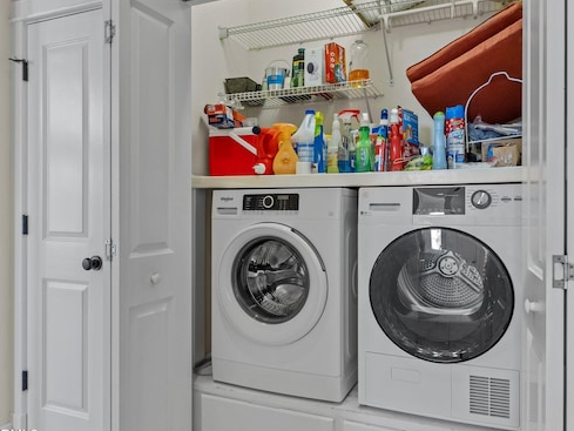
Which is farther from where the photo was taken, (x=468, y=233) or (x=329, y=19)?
(x=329, y=19)

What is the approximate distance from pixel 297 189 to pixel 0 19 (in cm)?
152

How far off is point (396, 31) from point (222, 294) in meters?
1.76

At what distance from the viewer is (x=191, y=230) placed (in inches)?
81.3

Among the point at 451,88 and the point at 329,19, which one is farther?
the point at 329,19

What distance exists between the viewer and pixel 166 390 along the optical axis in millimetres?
1856

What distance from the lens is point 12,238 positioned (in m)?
2.09

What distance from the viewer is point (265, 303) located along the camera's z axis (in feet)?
6.71

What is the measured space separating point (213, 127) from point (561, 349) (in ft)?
6.11

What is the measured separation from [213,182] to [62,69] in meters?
0.79

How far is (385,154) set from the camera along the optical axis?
2.05m

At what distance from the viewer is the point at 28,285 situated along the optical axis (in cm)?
207

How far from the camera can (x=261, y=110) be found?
2.86 metres

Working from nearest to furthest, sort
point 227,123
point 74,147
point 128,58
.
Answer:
point 128,58 → point 74,147 → point 227,123

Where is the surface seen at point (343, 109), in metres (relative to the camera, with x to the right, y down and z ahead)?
(0.34, -0.63, 2.64)

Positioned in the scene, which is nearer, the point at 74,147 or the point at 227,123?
the point at 74,147

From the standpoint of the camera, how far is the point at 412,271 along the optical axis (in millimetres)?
1753

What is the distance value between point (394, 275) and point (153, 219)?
0.97 metres

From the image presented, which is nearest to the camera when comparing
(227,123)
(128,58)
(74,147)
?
(128,58)

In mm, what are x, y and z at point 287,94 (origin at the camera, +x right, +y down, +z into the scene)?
(1, -671, 2483)

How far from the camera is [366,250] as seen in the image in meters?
1.80

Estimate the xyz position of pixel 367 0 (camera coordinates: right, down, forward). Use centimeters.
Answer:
(46, -123, 252)

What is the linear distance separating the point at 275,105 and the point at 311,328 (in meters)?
1.50
